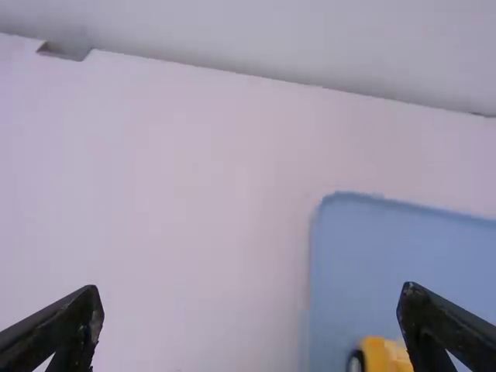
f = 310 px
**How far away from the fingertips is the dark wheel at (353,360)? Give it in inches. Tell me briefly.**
The distance from the fingertips to the dark wheel at (353,360) is 6.4 inches.

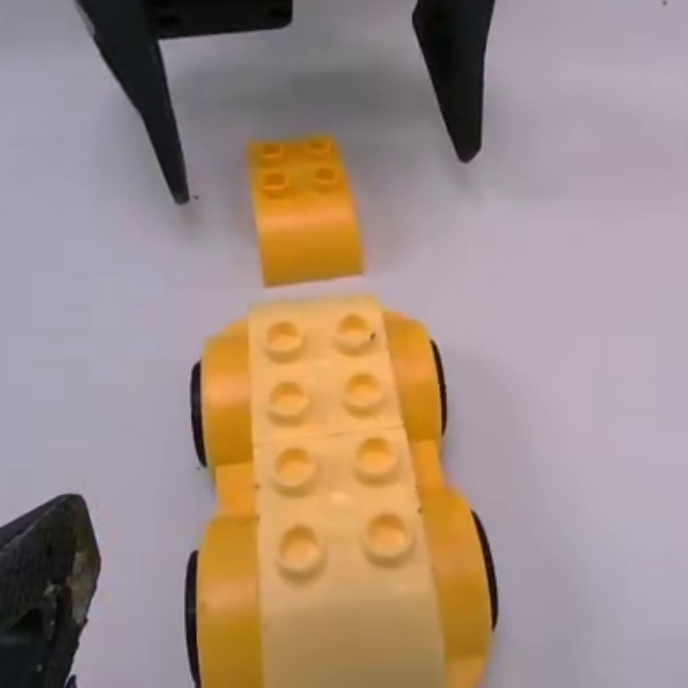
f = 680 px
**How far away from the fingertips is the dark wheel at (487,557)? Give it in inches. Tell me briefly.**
The distance from the fingertips to the dark wheel at (487,557) is 2.1 inches.

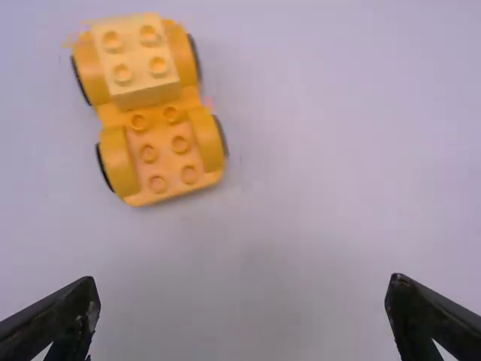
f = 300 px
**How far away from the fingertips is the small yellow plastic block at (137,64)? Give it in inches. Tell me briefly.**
The distance from the fingertips to the small yellow plastic block at (137,64) is 4.2 inches.

